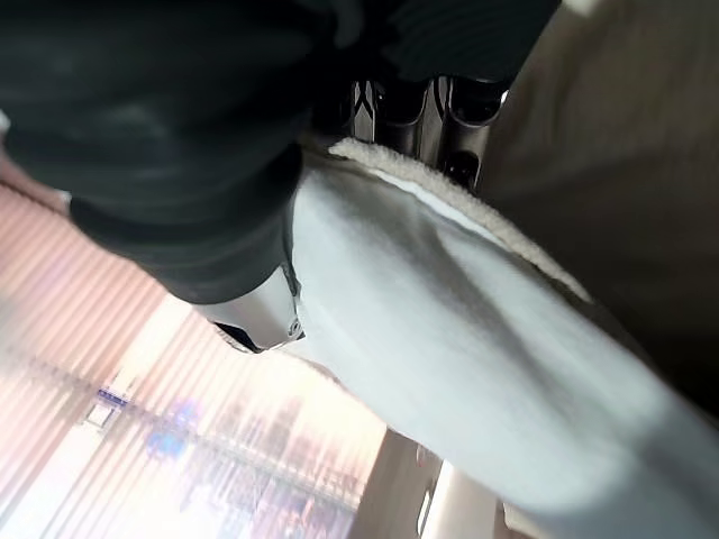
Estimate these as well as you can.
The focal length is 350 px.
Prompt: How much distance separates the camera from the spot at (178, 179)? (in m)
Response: Roughly 0.068 m

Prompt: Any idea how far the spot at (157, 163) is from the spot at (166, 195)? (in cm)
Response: Roughly 0.9 cm

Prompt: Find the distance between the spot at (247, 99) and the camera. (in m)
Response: Roughly 0.067 m

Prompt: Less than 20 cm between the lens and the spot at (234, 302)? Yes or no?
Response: Yes

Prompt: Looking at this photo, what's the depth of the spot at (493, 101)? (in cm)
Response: Roughly 10.2 cm

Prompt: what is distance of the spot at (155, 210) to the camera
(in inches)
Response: Roughly 3.0 in

